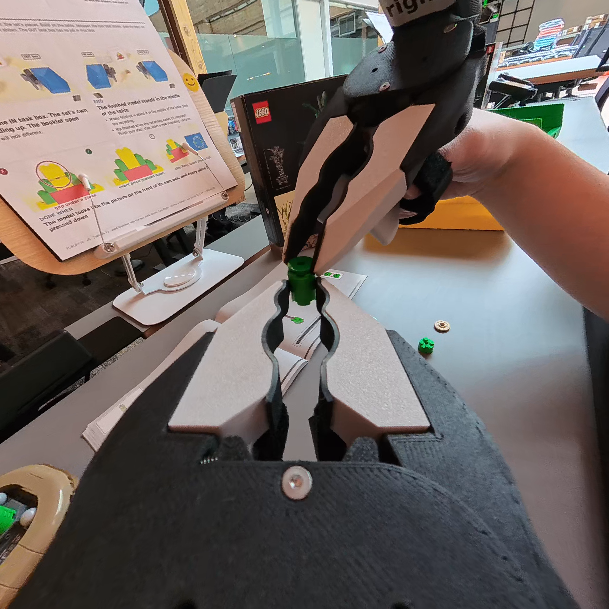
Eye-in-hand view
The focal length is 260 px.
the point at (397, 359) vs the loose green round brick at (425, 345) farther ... loose green round brick at (425, 345)
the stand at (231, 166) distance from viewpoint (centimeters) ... 45.5
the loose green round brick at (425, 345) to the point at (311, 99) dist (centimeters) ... 41.0
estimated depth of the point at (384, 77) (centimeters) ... 15.0
